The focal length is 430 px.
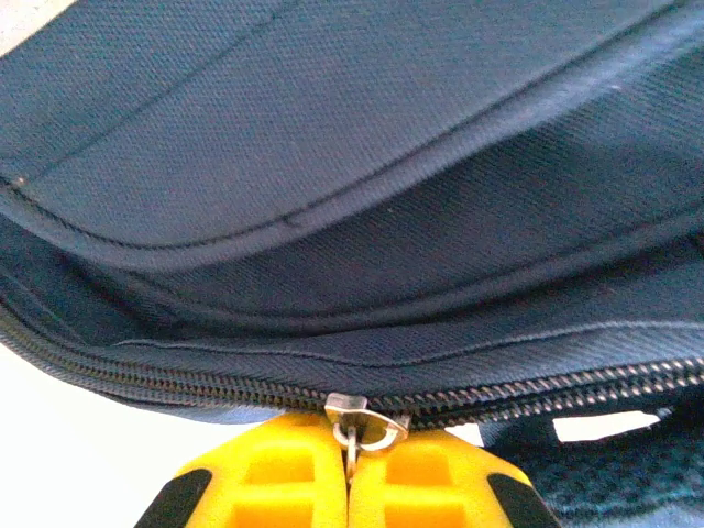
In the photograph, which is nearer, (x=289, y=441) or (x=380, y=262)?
(x=289, y=441)

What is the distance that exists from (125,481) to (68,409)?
5.0 centimetres

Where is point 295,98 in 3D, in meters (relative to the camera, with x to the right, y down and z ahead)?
(-0.011, -0.038, 0.098)

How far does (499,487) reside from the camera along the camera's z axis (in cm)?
6.0

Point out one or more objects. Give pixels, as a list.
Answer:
- student bag (352, 165)

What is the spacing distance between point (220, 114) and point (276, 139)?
0.046 ft

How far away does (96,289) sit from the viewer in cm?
12.4

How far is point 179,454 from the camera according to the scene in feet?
0.706

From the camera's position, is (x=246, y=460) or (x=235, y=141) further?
(x=235, y=141)

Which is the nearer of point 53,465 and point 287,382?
point 287,382

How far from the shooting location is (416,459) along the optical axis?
0.236ft

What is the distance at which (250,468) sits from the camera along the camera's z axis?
2.64 inches

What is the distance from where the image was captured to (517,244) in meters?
0.108

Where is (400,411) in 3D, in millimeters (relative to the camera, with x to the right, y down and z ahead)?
(11, 28, 83)

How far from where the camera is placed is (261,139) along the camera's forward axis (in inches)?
3.92

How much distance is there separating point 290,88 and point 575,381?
8.7 centimetres

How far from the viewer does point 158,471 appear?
21.8cm

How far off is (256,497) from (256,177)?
0.068 m
